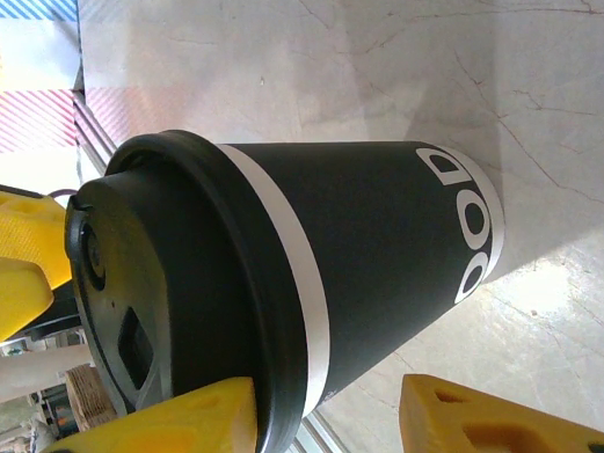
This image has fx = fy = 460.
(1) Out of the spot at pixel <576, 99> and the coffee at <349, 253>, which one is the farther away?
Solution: the spot at pixel <576, 99>
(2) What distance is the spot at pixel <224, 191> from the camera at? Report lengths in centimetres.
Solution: roughly 9.2 cm
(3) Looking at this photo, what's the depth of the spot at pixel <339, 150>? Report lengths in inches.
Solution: roughly 5.1 in
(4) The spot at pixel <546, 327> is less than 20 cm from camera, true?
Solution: yes
